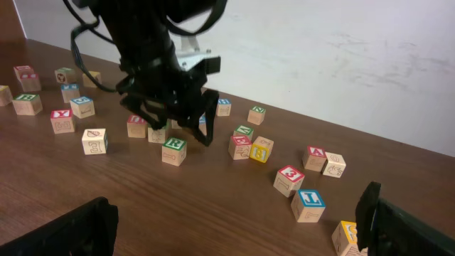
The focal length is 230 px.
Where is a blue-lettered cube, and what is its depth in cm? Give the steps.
Location: (82, 107)
Edges: (80, 98), (85, 117)
Size in the image = sqrt((85 - 80)^2 + (117 - 98)^2) = 20 px
True size ≈ 3.8 cm
Depth = focal length * true size / size in the image = 230 * 3.8 / 20 = 43.7 cm
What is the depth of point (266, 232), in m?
0.286
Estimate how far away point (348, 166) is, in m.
0.436
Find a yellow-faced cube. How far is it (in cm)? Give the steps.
Location: (263, 145)
Edges: (257, 160), (265, 138)
Size in the image = sqrt((265 - 257)^2 + (160 - 138)^2) = 23 px
True size ≈ 4.2 cm
Depth = focal length * true size / size in the image = 230 * 4.2 / 23 = 42.0 cm
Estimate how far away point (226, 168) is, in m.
0.381
